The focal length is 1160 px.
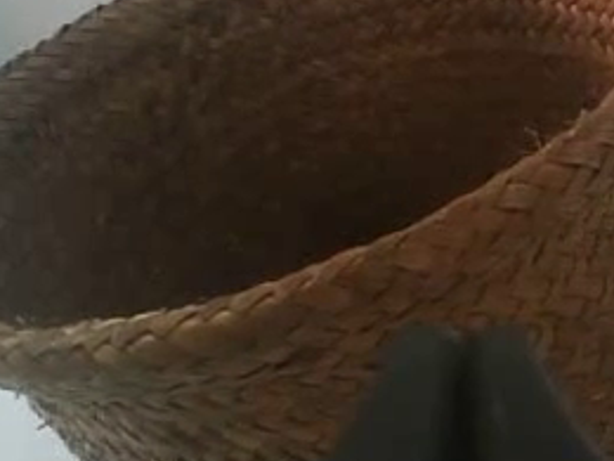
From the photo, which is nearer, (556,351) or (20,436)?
(556,351)

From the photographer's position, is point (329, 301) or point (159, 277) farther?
point (159, 277)

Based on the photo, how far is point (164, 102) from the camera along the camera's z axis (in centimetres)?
45.3

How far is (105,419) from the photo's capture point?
304 mm

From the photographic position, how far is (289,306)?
251 mm

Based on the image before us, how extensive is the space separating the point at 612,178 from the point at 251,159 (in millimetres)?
233

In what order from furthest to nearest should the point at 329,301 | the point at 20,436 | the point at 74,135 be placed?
the point at 20,436 > the point at 74,135 > the point at 329,301

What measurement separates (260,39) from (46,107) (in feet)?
0.289

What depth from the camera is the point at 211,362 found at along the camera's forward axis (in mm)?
259

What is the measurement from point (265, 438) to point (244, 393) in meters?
0.018

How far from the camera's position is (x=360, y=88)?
1.548ft

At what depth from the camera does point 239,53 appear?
46.1 cm

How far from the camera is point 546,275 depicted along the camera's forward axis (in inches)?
11.04

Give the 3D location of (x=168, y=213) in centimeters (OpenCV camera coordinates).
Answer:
(-5.3, -0.7, 45.9)

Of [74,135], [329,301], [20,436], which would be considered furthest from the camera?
[20,436]

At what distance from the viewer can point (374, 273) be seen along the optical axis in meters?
0.249

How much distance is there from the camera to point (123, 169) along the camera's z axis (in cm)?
44.4

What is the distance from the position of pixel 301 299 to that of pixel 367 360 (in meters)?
0.032

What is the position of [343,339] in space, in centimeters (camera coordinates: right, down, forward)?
(0.8, 2.4, 26.4)

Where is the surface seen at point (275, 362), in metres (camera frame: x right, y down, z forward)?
(-0.007, 0.029, 0.264)

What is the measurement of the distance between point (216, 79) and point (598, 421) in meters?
0.217

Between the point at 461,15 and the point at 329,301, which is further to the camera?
the point at 461,15

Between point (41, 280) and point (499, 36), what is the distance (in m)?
0.189
